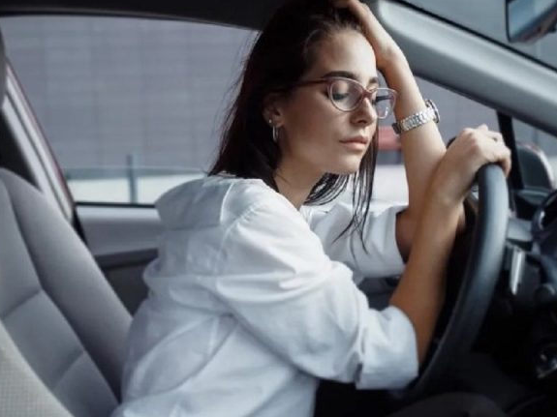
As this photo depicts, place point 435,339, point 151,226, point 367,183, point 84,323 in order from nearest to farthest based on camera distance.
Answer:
point 435,339 → point 367,183 → point 84,323 → point 151,226

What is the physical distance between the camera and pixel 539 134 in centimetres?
163

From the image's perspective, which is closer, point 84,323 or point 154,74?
point 84,323

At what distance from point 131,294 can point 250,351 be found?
1473mm

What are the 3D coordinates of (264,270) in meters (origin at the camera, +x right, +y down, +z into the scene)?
(-0.02, 0.08, 1.16)

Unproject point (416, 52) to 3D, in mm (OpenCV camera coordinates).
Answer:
(220, -249, 1534)

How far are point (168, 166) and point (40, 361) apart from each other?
1735 mm

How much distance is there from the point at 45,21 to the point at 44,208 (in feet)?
2.98

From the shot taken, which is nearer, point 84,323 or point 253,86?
point 253,86

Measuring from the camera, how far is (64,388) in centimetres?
154

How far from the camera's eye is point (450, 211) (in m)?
1.20

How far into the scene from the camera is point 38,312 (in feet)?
5.40

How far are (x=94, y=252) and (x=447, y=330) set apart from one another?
1.79 meters

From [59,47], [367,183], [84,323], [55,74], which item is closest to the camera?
[367,183]

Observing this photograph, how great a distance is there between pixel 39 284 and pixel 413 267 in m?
0.80

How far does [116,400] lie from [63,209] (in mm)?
1163

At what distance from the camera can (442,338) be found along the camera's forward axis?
1.12 m

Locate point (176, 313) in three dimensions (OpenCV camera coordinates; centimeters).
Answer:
(-14, 14, 127)

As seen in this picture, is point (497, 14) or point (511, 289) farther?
point (497, 14)

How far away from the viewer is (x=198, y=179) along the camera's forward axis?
133 centimetres

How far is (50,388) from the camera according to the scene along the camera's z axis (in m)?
1.51

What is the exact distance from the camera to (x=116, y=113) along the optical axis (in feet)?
16.4

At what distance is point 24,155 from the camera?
259 centimetres
